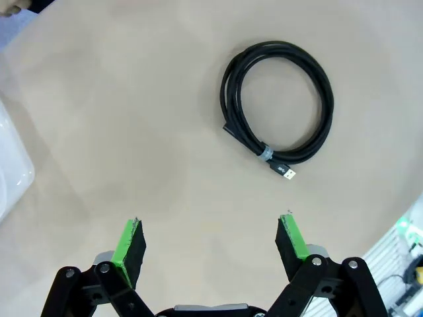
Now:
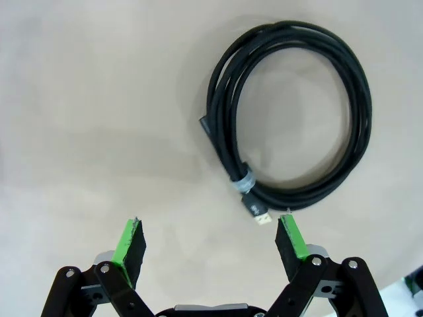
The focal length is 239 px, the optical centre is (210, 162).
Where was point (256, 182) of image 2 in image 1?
[273, 151]
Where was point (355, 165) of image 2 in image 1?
[332, 115]
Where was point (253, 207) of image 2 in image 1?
[279, 168]
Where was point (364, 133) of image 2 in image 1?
[328, 92]
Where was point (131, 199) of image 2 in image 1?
[200, 195]
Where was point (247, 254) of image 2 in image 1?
[290, 206]
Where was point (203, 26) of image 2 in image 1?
[203, 70]
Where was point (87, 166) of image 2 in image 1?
[162, 185]
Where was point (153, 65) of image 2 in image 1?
[183, 105]
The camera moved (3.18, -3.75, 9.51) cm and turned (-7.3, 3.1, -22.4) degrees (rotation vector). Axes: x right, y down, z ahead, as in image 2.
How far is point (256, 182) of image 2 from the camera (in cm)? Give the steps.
Match in image 1: (273, 151)
Lens distortion: small
Corrected for the turn = (273, 151) rotated by (7.3, -3.1, 22.4) degrees = (265, 144)
Parallax in y = 144 - 182 = -38 px
Pixels from centre = 144 - 162 = -18 px
Depth = (focal length * move down - pixels from centre * move ahead) / parallax = (239 * (-3.75) - (-18) * 9.51) / (-38) = (-896.25 - (-171.18)) / (-38) = -725.07 / (-38) = 19.1 cm
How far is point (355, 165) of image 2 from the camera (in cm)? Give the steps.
Match in image 1: (332, 115)
Lens distortion: too large to triangulate
Depth ≈ 19.0 cm
